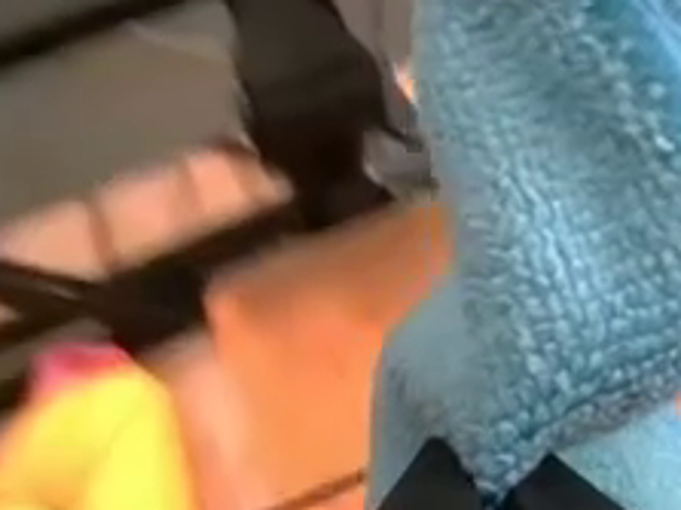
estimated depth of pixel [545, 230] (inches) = 4
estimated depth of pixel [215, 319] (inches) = 25
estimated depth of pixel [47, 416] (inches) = 23
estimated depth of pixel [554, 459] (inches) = 4
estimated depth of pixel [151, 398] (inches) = 23
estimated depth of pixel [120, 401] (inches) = 23
